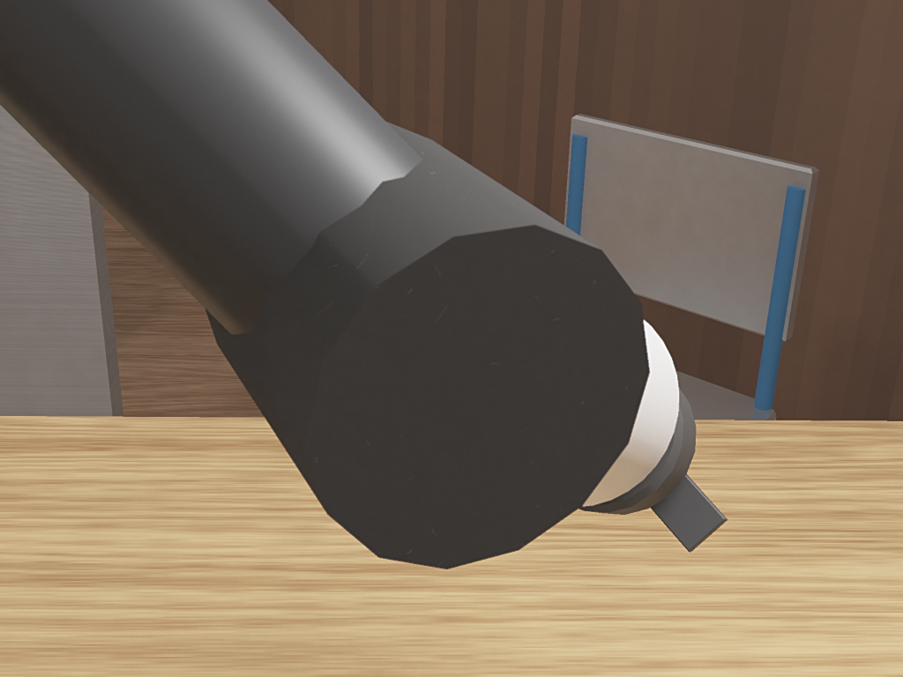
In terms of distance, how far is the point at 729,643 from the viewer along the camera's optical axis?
0.695 meters

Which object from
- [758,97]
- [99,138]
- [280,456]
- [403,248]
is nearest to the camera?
[403,248]

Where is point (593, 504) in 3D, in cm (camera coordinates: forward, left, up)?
(39.6, -4.7, -5.5)

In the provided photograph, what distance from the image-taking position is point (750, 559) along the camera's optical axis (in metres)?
0.771

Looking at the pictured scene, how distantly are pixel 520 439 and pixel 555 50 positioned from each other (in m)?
2.721

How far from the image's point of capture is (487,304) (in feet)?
0.756

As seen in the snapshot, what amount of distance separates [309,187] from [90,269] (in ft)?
5.703

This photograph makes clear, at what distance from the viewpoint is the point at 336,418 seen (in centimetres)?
22.6

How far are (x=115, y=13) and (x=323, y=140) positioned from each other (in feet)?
0.156

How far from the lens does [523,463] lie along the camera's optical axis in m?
0.250

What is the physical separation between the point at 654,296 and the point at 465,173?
1728 mm

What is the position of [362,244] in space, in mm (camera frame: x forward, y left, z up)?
(232, 17, 18)

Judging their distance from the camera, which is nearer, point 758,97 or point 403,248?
point 403,248

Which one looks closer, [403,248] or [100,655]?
[403,248]

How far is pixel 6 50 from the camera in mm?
244

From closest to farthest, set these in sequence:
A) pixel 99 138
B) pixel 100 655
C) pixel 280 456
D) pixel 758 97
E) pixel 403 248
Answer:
pixel 403 248 < pixel 99 138 < pixel 100 655 < pixel 280 456 < pixel 758 97

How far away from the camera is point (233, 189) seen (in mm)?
242

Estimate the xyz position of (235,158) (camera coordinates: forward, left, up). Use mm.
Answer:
(241, 44, 36)

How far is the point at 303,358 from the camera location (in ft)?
0.749

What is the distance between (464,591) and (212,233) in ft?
1.713

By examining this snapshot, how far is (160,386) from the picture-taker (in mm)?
2876

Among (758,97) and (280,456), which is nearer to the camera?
(280,456)

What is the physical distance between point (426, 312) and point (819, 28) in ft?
7.904
